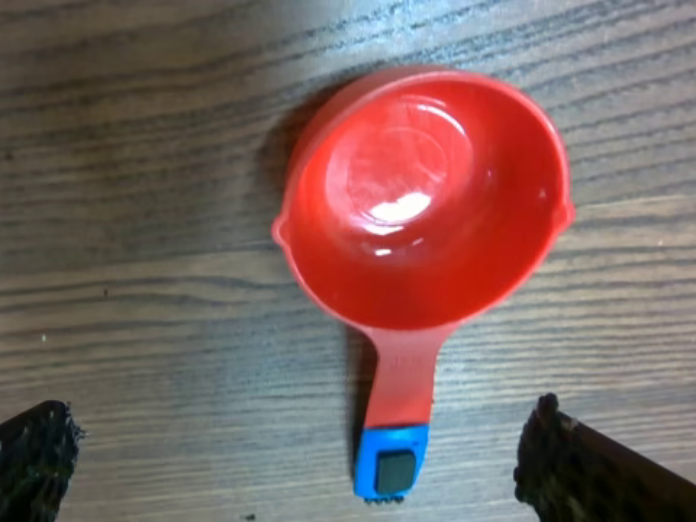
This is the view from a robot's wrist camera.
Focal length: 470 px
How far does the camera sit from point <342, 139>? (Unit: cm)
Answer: 12.1
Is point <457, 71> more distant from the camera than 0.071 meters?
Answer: Yes
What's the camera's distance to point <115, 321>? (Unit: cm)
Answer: 14.2
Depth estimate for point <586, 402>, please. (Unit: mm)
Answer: 180
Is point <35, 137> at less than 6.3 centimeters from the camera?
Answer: No
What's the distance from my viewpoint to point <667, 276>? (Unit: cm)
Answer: 16.1
